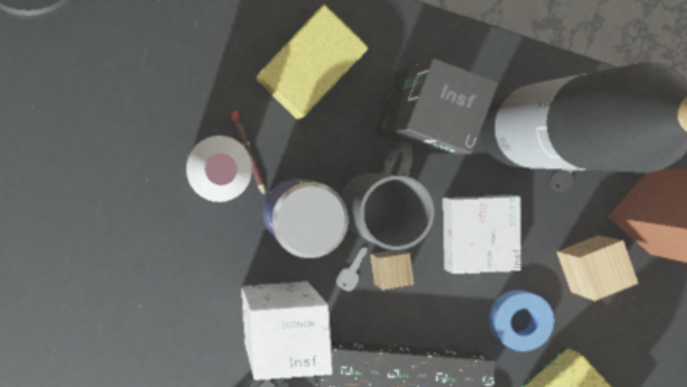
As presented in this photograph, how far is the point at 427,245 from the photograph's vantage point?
34.12 inches

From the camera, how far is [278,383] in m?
0.828

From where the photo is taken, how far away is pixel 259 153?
823 millimetres

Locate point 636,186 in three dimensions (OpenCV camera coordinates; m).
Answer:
(0.321, -0.006, 0.905)

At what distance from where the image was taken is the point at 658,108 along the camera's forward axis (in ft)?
1.978

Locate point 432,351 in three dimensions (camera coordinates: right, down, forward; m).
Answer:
(0.097, 0.178, 0.855)

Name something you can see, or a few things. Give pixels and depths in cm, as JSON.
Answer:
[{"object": "box", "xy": [436, 108], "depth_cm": 72.7}, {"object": "cube", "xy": [597, 267], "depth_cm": 85.2}]

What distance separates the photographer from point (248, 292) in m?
0.789

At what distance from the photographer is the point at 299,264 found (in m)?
0.839

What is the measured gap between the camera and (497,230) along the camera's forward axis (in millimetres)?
850

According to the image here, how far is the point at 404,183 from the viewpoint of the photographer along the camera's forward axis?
2.587 feet
